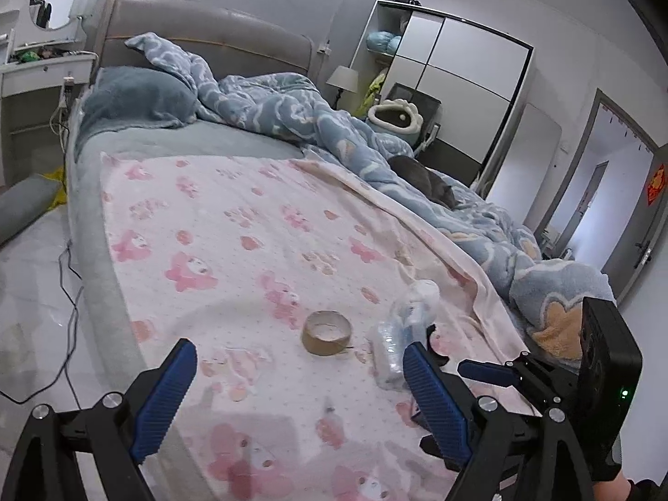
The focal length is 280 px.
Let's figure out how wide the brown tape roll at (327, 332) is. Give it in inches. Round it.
2 in
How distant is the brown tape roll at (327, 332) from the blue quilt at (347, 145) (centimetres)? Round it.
55 cm
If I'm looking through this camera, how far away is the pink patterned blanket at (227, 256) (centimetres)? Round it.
33 cm
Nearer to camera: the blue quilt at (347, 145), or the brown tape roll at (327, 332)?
the brown tape roll
